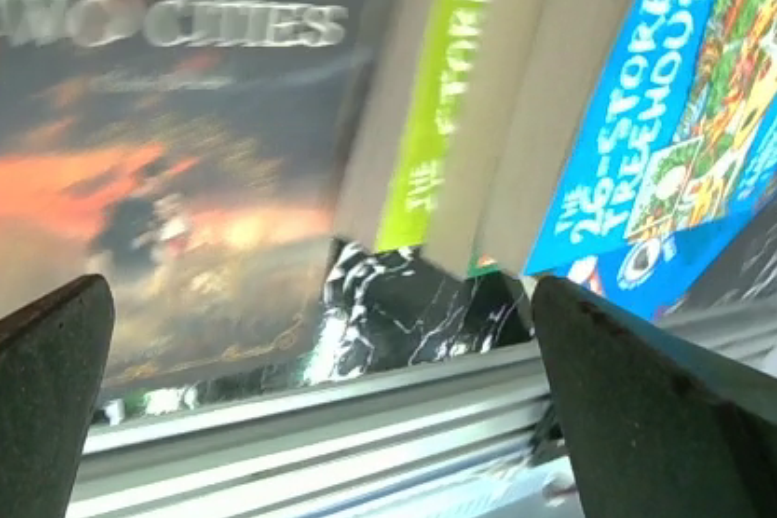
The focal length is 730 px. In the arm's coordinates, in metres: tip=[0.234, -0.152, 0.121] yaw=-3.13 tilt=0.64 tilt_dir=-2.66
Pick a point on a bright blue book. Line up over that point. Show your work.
Bright blue book: at (763, 8)
Going straight down, the gripper lands at: (160, 114)
Offset right in the image ≈ 0.208 m
Offset up in the image ≈ 0.012 m
Image right, in the arm's axes = (cos(yaw), sin(yaw)) = (cos(-3.13), sin(-3.13)) = (-1.000, -0.012)
Image up, in the arm's axes = (-sin(yaw), cos(yaw)) = (0.012, -1.000)
Move = offset right × image right + offset up × image up = 0.208 × (-1.000, -0.012) + 0.012 × (0.012, -1.000) = (-0.208, -0.014) m
Target = tip + move = (0.234, -0.152) + (-0.208, -0.014) = (0.026, -0.166) m
Distance to move = √((-0.208)² + (-0.014)²) = 0.208 m
Already lined up (within 0.02 m)? 0.208 ≥ 0.02, so no
